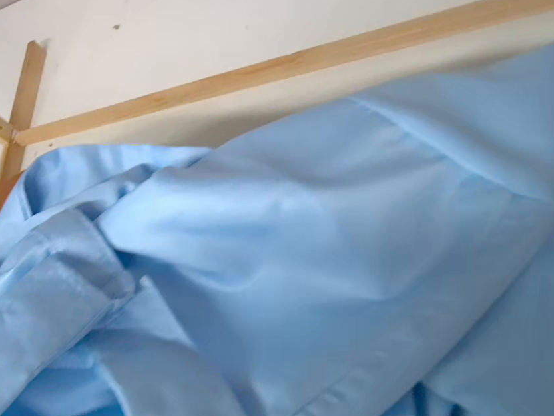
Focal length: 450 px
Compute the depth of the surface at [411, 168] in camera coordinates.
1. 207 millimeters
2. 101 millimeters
1
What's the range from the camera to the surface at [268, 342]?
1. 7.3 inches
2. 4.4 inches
1
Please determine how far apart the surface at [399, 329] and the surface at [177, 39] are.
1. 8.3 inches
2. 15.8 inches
2
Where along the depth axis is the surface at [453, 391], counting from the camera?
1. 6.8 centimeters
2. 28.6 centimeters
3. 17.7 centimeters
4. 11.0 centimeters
3
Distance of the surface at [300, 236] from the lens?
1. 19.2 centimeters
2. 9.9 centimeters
1
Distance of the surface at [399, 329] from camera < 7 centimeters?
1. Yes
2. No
2
